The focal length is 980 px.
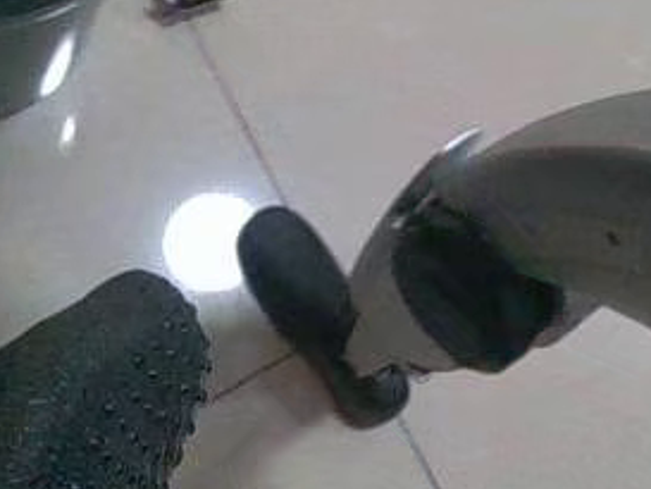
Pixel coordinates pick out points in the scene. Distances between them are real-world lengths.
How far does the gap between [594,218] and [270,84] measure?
452 millimetres

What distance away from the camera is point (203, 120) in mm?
705

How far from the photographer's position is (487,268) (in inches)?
15.19

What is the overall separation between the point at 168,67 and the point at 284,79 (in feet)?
0.279

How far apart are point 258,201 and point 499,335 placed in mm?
344

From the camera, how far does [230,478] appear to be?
681mm

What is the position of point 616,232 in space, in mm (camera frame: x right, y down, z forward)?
(90, -4, 294)

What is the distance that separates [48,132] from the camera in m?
0.675

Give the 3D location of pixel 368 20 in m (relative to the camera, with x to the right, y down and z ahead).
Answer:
(0.034, -0.174, 0.753)

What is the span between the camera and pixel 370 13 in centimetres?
75.4

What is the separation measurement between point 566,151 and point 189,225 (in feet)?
1.386

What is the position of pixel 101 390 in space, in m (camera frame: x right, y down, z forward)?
(-0.018, 0.012, 0.081)

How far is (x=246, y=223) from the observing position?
2.288ft

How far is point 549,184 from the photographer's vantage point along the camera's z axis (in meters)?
0.323

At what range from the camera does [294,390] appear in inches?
27.39

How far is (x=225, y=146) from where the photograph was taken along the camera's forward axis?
0.708 meters

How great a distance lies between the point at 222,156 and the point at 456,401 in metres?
0.251

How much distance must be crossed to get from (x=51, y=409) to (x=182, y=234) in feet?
2.044
